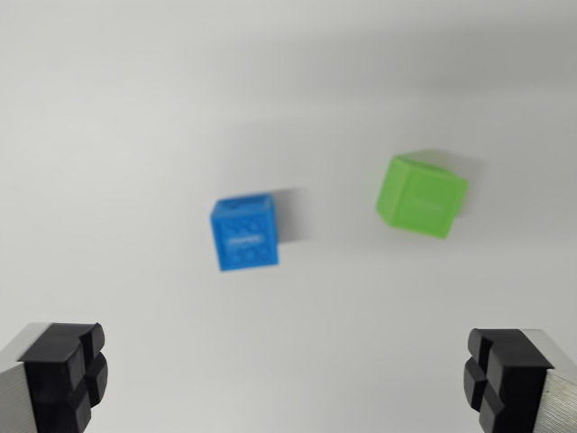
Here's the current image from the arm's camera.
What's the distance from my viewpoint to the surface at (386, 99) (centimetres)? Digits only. 42.0
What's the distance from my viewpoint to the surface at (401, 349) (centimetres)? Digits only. 49.8
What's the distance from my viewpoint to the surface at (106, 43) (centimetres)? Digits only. 39.7
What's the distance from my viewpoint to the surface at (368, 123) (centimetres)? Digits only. 42.6
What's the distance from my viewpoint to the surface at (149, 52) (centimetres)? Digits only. 40.1
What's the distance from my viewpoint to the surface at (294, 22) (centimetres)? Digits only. 39.8
